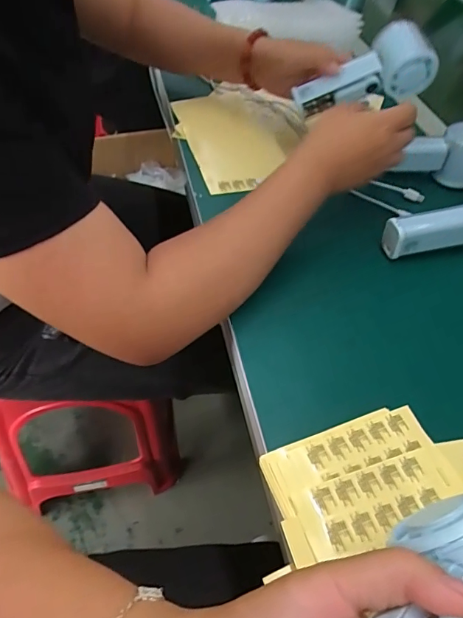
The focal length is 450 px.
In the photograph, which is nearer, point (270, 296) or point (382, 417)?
point (382, 417)

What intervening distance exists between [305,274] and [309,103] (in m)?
0.211

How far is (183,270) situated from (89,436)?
0.776 meters

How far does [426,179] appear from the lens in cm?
55.3

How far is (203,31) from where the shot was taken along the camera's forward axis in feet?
2.013

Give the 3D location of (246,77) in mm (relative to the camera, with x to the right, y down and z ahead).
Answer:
(19, -292, 563)

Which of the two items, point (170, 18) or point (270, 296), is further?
point (170, 18)

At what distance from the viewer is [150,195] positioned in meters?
0.806

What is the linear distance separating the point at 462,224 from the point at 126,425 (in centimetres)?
80.4

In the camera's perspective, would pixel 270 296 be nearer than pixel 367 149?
No

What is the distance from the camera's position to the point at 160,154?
121.1 cm

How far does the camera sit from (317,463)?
1.004 ft

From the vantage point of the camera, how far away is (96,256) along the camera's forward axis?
0.322 metres

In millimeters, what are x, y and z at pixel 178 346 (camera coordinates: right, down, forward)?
(-44, 31, 376)

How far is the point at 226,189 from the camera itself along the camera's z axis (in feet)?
1.690

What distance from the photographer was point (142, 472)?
90.2 cm

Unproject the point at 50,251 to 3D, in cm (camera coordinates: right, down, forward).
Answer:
(-12.2, -3.9, 30.2)

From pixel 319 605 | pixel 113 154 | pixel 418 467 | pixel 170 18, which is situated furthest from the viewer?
pixel 113 154

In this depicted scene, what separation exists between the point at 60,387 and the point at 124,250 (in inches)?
12.32

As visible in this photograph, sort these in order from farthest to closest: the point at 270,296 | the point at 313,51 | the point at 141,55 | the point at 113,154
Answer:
the point at 113,154, the point at 141,55, the point at 313,51, the point at 270,296

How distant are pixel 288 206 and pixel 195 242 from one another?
88 mm

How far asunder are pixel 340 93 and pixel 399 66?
6.6 cm

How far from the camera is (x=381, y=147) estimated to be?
0.422m
